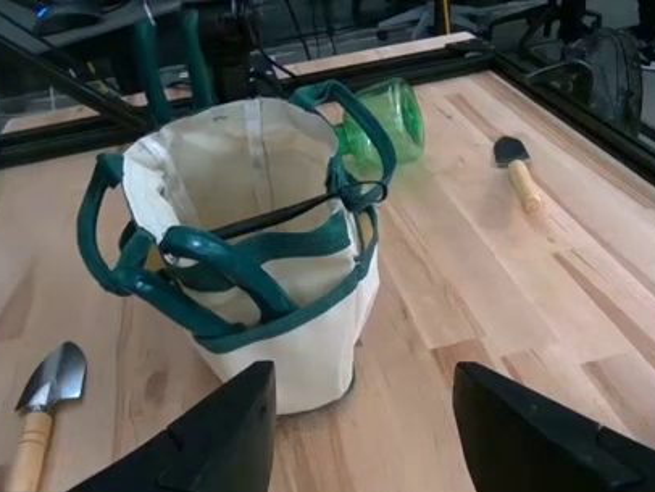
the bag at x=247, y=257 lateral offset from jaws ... 4.7 centimeters left
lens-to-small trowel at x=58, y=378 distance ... 39.3 centimeters
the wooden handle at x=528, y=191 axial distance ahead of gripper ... 40.3 centimeters
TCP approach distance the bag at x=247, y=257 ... 14.3 centimeters
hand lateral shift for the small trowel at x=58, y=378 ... 21.2 centimeters left
